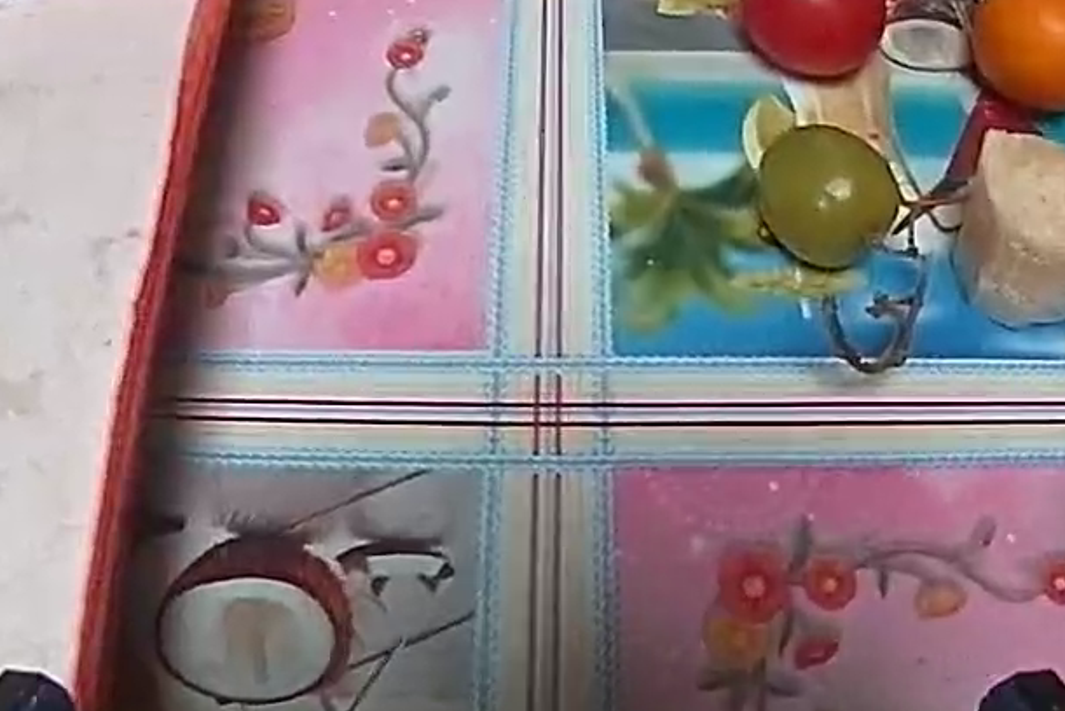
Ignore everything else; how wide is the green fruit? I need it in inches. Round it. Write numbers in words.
one inch
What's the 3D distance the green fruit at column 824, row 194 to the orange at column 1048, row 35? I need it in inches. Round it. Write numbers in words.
three inches
